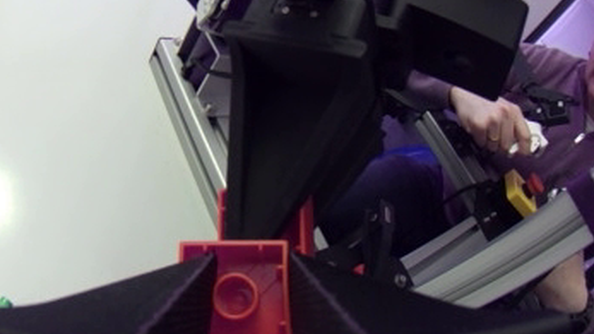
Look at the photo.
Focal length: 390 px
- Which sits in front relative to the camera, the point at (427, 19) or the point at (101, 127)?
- The point at (427, 19)
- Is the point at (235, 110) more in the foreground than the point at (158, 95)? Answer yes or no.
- Yes
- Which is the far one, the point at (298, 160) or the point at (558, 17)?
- The point at (558, 17)
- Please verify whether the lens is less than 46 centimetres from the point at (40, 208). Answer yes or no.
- Yes
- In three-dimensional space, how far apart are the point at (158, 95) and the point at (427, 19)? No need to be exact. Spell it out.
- Thirty-three centimetres
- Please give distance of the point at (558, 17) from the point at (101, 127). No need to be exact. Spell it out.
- Three hundred fifty-one centimetres
